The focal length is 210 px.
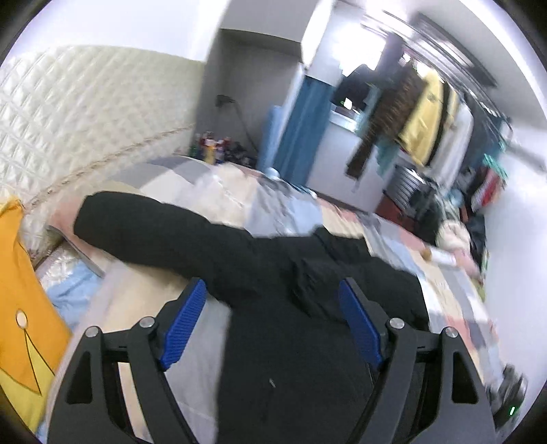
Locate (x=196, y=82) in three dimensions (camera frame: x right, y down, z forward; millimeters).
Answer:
(-367, -675, 803)

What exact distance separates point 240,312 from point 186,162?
607 millimetres

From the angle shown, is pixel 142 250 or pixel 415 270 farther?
pixel 415 270

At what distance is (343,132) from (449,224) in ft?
4.85

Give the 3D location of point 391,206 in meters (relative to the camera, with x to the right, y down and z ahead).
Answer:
(1.294, -0.173, 2.049)

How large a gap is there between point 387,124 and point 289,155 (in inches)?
46.52

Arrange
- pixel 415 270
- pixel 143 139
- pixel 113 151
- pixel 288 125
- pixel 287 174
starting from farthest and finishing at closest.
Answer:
pixel 287 174 > pixel 288 125 > pixel 415 270 > pixel 143 139 > pixel 113 151

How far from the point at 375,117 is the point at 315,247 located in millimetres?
1143

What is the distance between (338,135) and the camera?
2.02 metres

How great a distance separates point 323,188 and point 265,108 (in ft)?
4.46

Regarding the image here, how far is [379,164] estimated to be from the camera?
1675mm

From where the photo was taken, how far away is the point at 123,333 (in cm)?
6.2

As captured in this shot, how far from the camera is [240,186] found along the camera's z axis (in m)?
0.85

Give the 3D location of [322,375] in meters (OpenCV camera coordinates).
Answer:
(0.089, 0.279, 0.302)

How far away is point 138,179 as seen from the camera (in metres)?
0.55

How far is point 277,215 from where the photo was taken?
78.0 centimetres

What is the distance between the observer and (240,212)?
720 mm

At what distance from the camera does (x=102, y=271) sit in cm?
32.2

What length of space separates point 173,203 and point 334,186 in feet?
6.87

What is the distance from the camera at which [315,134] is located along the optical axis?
1979mm

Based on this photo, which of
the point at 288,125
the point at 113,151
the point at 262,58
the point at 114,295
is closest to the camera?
the point at 114,295

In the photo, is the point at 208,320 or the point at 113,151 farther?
the point at 113,151
